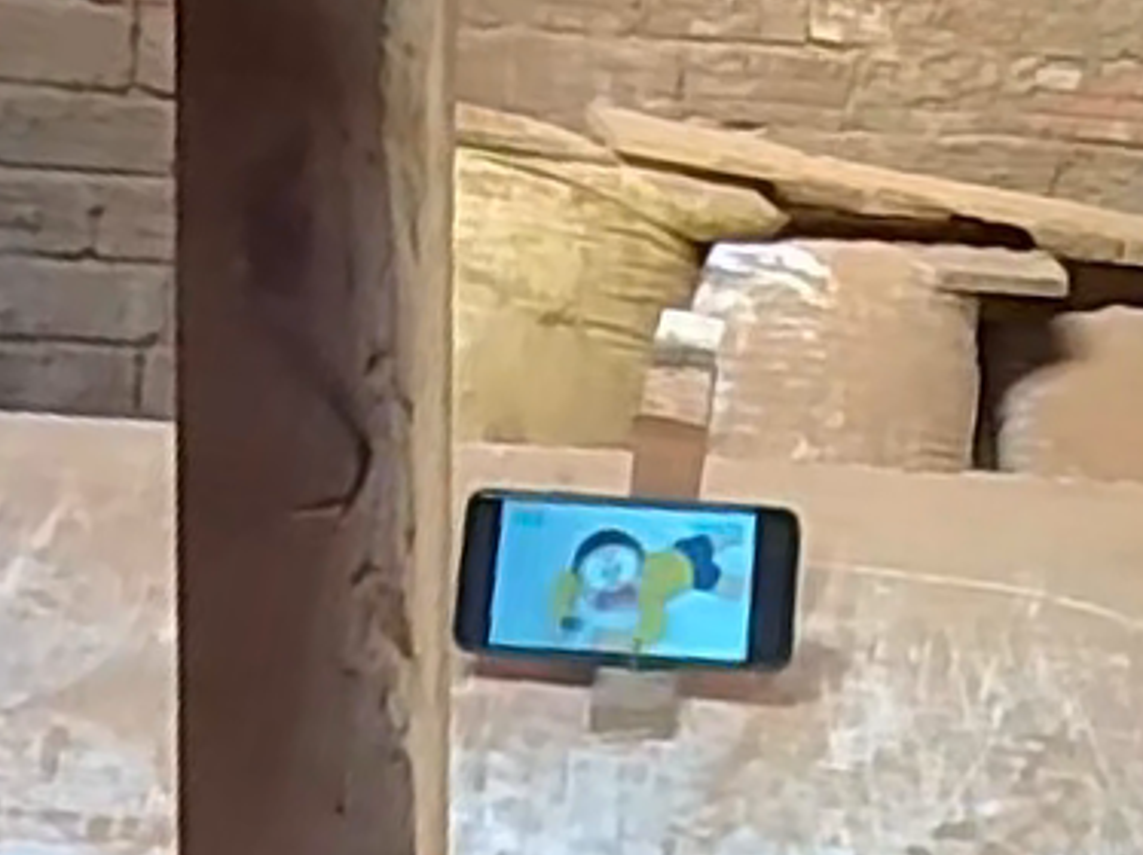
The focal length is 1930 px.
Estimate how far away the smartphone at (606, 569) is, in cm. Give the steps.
Edges: (455, 573), (798, 595)
True span across the view ≈ 16.8 cm
Apparent span = sqrt((798 - 455)^2 + (595 - 573)^2) = 344 px
Depth = focal length * true span / apparent span = 1930 * 16.8 / 344 = 94.3 cm
